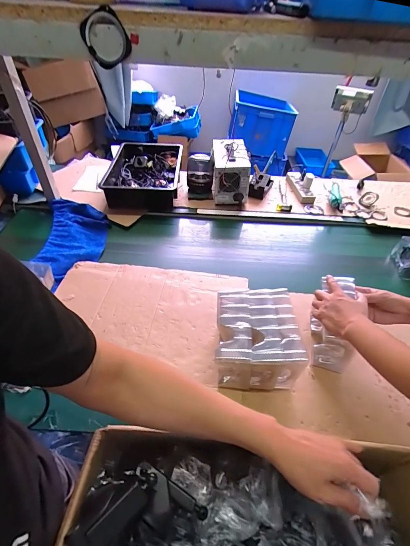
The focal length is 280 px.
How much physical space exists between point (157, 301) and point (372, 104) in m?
1.631

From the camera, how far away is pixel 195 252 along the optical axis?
2.922ft

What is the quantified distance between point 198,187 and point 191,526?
940 millimetres

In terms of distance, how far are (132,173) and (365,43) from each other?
0.830 meters

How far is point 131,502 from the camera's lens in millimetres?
363

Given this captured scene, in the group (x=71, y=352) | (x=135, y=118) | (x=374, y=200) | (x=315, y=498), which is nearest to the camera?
(x=71, y=352)

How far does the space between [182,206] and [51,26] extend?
67.4cm

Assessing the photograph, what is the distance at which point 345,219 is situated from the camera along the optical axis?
38.99 inches

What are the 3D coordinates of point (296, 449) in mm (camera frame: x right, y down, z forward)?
(109, 210, 334)

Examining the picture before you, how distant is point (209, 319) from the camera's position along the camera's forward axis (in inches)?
28.09

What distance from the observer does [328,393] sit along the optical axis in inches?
24.10

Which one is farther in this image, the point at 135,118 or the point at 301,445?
the point at 135,118

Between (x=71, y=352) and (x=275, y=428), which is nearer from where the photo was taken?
(x=71, y=352)

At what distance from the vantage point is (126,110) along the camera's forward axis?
1756 mm

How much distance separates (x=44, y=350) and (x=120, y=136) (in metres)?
1.939

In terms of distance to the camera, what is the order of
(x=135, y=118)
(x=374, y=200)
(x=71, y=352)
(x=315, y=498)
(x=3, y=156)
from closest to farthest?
(x=71, y=352), (x=315, y=498), (x=3, y=156), (x=374, y=200), (x=135, y=118)

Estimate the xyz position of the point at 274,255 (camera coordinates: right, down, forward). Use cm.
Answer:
(21.9, -5.4, 89.3)

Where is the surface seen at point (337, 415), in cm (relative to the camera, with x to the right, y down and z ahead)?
(27.5, 29.5, 58.3)

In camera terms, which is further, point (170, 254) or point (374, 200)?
point (374, 200)

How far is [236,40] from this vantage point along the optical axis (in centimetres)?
30.4

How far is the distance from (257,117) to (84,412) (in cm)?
169.8

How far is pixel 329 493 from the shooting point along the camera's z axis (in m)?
0.315

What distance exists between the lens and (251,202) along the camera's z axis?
3.472 ft
